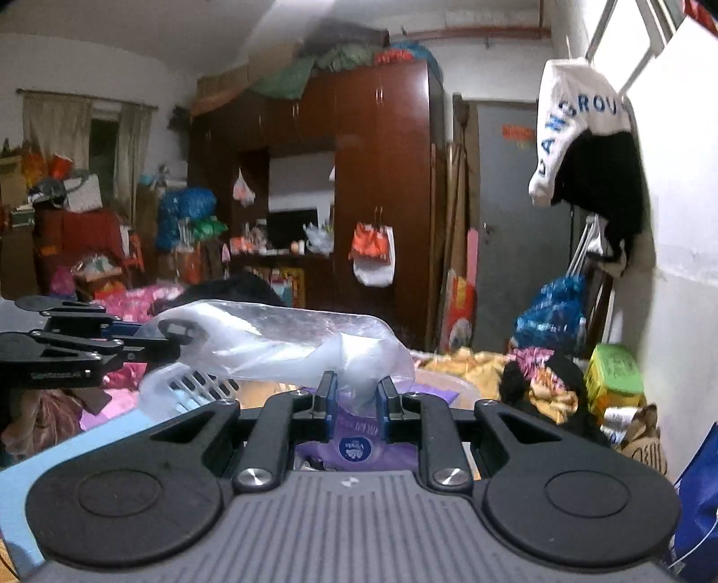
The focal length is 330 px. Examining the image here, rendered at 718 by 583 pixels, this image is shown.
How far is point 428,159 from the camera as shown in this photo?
217.8 centimetres

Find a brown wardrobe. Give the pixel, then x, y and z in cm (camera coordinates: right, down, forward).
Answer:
(382, 202), at (19.1, -71.6, 238.8)

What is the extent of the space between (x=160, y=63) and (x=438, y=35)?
10.404ft

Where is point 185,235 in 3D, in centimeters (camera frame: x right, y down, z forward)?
(-162.2, -61.4, 286.2)

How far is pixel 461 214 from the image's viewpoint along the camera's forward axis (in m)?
2.473

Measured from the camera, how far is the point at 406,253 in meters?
2.382

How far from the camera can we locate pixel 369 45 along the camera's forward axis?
2201 mm

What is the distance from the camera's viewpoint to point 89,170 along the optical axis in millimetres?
2421

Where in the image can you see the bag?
(278, 341)

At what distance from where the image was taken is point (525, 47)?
6.609 ft

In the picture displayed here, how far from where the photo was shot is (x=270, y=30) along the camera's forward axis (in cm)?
254.7

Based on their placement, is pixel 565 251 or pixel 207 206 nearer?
pixel 565 251

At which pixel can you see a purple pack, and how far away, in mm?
[355,449], 234 mm

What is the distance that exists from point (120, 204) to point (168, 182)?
23.65 inches

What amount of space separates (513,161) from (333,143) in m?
1.475

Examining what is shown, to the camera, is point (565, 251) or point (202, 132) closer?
point (565, 251)

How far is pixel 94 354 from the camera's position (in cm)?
15.1

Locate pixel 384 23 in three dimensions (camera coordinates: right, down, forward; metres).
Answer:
(0.271, -2.606, 2.354)

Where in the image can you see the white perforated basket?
(189, 388)

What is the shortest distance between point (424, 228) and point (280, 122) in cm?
159.2
